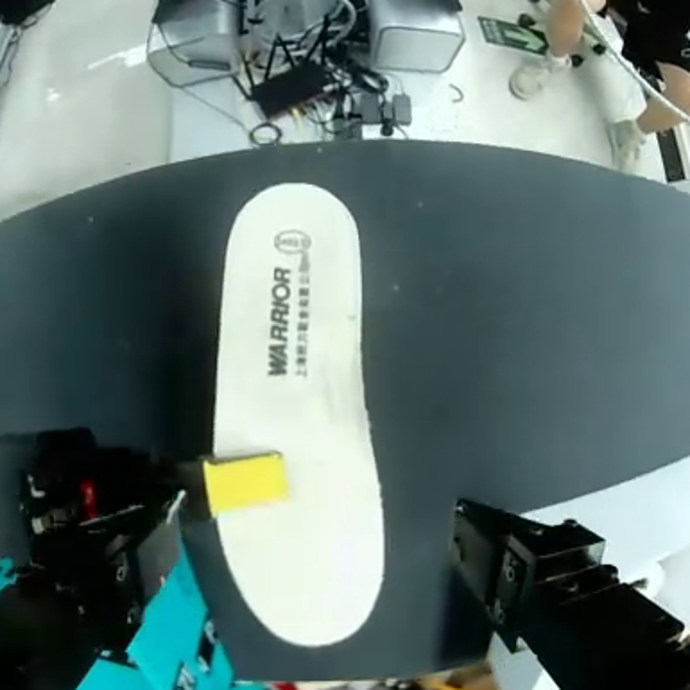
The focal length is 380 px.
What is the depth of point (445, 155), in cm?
28.1
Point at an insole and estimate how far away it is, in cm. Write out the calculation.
Position in the image: (294, 420)
Endpoints: (213, 422), (367, 409)
Size in pixels = sqrt((367 - 213)**2 + (422 - 409)**2) = 155 px
Physical size ~ 7.4 cm
Distance from the camera = focal length * physical size / size in pixels = 380 * 7.4 / 155 = 18.1 cm
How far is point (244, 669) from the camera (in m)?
0.436
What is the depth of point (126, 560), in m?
0.070
